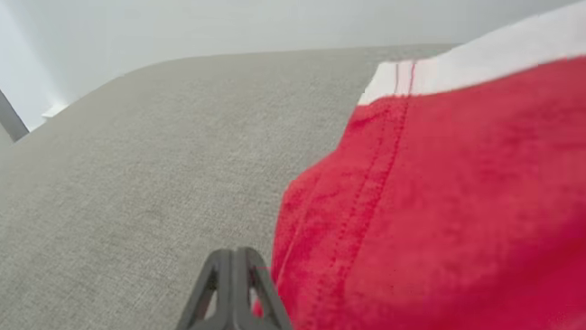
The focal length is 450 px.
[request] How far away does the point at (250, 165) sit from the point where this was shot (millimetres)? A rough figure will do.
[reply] 257 millimeters
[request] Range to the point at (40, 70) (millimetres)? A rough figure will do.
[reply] 1092 millimeters
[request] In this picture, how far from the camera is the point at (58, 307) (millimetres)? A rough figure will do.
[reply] 213 millimeters
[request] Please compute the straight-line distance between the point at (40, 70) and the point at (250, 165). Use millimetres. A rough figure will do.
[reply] 1055 millimeters
